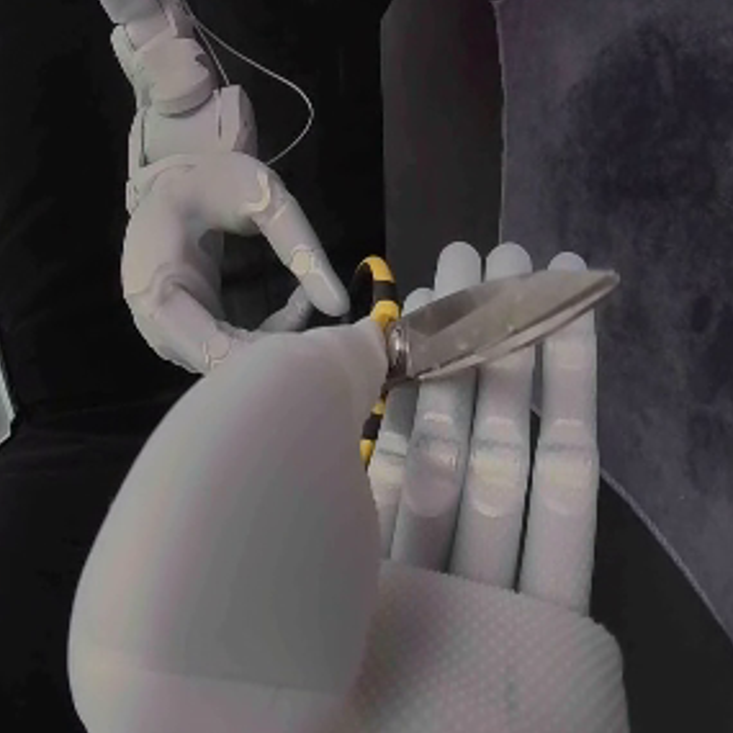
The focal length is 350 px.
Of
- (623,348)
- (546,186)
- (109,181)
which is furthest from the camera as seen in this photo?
(109,181)

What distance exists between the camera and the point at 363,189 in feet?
3.718

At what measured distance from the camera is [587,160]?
0.205m

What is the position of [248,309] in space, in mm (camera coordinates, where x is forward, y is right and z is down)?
(1251, -441, -174)

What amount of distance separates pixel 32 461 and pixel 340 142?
1500 mm

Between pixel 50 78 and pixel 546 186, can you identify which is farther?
pixel 50 78

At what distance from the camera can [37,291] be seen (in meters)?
1.014

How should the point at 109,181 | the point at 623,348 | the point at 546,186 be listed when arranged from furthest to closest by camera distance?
the point at 109,181 > the point at 546,186 > the point at 623,348

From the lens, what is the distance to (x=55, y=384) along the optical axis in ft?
3.791

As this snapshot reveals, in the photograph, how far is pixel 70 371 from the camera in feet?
3.804

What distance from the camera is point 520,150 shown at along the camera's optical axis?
0.278 m

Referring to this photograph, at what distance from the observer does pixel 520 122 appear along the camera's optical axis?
0.886 feet

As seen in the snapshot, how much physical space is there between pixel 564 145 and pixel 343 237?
1.021 m

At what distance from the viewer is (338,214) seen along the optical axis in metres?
1.159

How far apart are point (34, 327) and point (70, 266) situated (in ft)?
1.074

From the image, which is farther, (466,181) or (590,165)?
(466,181)

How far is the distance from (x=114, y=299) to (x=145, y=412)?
0.387m

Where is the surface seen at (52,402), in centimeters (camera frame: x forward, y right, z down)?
(117.8, -143.2, 12.0)

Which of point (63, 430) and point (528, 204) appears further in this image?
point (63, 430)

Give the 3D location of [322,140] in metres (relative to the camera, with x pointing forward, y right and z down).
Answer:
(1.052, -0.130, -0.596)

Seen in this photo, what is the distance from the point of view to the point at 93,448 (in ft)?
3.332

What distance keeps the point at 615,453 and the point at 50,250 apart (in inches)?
65.00

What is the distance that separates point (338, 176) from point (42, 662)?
1372mm
